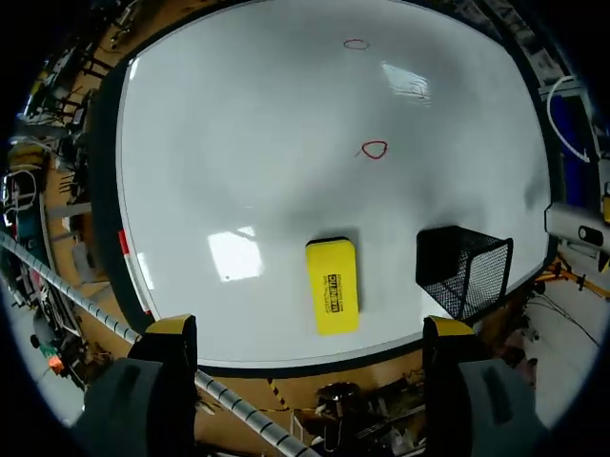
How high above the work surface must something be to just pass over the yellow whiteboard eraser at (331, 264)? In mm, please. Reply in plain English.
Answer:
Its top is 26 mm up.
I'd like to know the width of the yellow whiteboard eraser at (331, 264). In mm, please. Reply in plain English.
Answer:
Something like 46 mm.
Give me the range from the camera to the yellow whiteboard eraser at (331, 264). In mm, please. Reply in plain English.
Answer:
196 mm.
